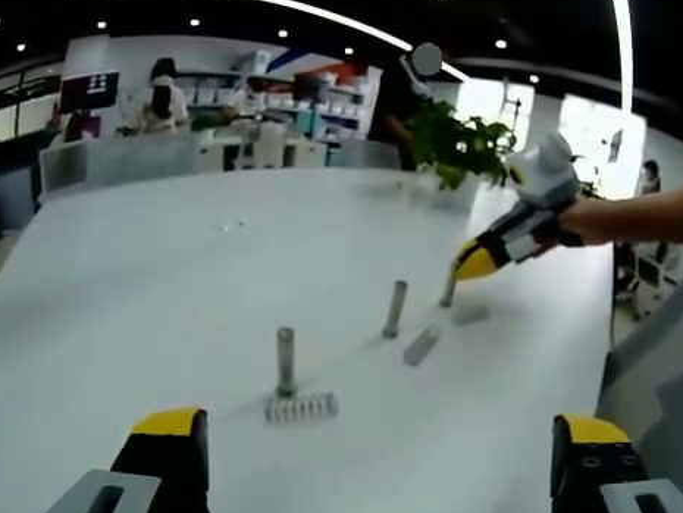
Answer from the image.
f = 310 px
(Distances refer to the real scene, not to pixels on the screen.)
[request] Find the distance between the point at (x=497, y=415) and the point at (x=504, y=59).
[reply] roughly 204.5 inches
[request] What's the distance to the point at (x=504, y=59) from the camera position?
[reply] roughly 141.5 inches
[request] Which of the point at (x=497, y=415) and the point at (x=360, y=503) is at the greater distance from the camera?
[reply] the point at (x=497, y=415)
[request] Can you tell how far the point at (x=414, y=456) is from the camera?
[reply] roughly 6.8 inches
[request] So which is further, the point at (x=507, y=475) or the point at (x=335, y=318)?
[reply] the point at (x=335, y=318)
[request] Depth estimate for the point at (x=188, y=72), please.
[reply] roughly 148.9 inches
